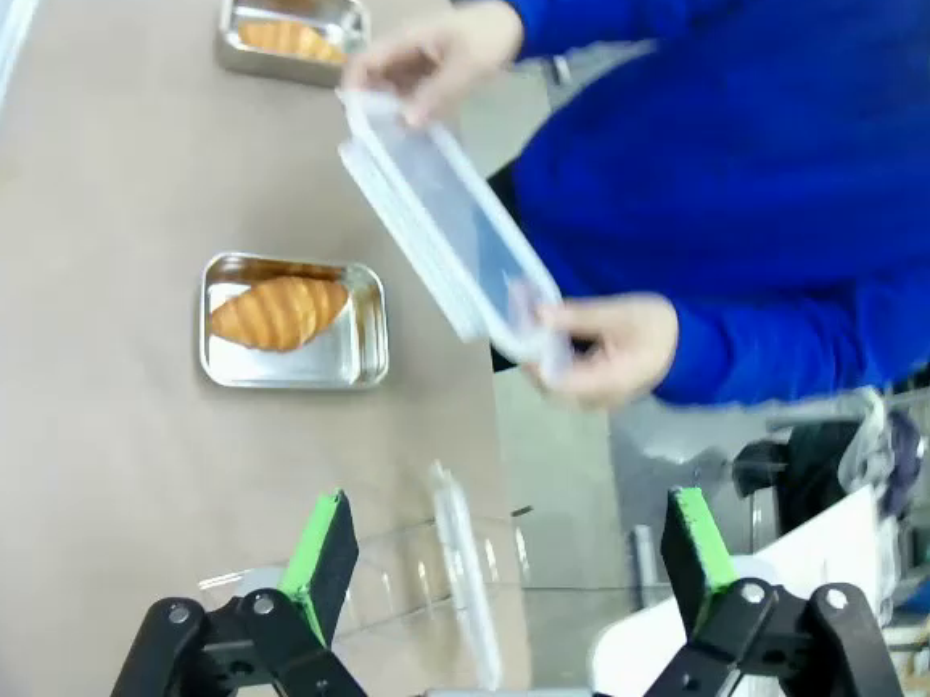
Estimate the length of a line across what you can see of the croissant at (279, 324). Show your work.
Actual size ≈ 7.3 cm
Edges: (279, 277), (279, 351)
Apparent size = 351 - 277 = 74 px
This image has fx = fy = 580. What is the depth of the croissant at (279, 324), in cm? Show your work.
Depth = focal length * actual size / apparent size = 580 * 7.3 / 74 = 57.2 cm
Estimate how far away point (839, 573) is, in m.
1.099
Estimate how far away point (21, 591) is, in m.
0.369
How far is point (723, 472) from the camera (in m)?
2.346
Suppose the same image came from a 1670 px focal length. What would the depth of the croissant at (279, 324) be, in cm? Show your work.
Depth = focal length * actual size / apparent size = 1670 * 7.3 / 74 = 164.7 cm
